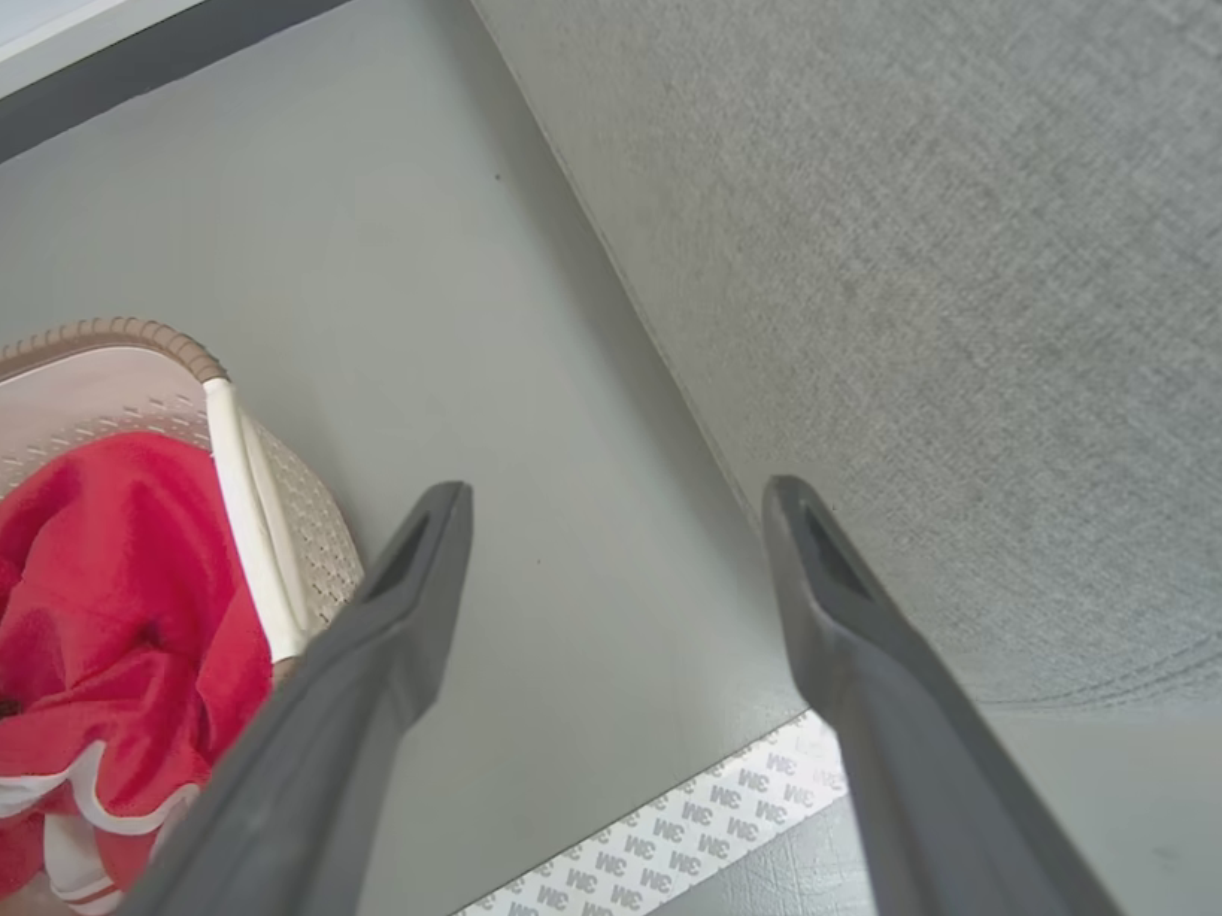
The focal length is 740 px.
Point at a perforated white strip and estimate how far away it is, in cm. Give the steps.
Pixel: (770, 786)
Endpoints: (621, 819), (668, 900)
Size in the image = √((668 - 621)² + (900 - 819)²) = 94 px
True size ≈ 4.4 cm
Depth = focal length × true size / size in the image = 740 × 4.4 / 94 = 34.6 cm
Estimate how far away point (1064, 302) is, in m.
0.119
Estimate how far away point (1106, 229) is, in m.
0.110
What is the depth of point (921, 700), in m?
0.076
